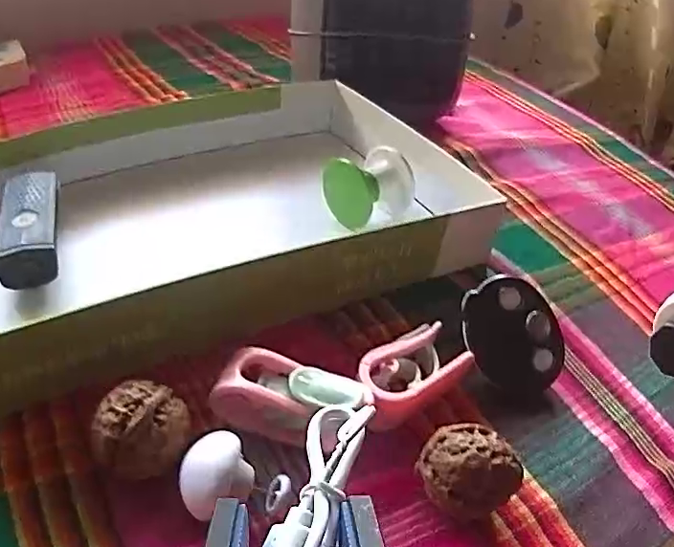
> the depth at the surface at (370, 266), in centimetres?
I'd say 23.1 centimetres.
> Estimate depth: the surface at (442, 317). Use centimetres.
Roughly 24.1 centimetres.
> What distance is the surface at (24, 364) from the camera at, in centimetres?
I'd estimate 16.5 centimetres.
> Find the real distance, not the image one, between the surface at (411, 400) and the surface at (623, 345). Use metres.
It comes to 0.123 metres.
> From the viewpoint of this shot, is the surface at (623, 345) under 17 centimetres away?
No.
